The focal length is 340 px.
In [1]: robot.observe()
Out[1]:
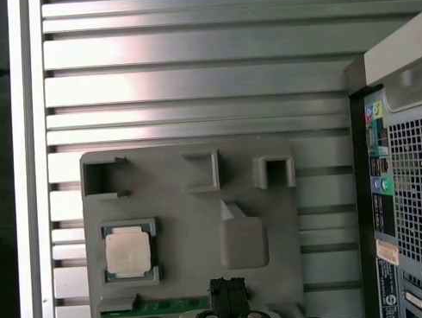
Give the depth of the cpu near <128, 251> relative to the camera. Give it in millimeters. Approximately 332 mm.
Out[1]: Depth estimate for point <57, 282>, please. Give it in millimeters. Depth: 352 mm.
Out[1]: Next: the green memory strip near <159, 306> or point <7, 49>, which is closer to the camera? The green memory strip near <159, 306> is the nearer one.
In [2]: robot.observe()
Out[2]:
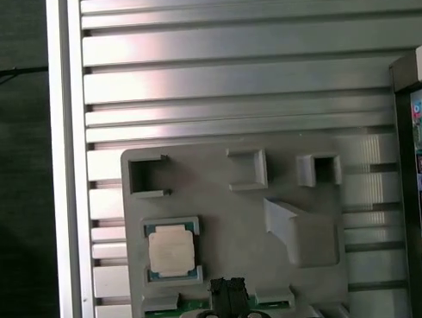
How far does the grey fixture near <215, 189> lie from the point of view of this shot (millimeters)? It's about 345 mm away.
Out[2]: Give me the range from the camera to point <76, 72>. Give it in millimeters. The depth is 355 mm.
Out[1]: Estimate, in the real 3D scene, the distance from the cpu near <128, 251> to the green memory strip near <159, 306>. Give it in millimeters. About 63 mm.
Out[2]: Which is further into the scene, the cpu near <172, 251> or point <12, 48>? Point <12, 48>, I'd say.
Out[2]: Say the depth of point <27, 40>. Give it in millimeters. Its depth is about 1219 mm.
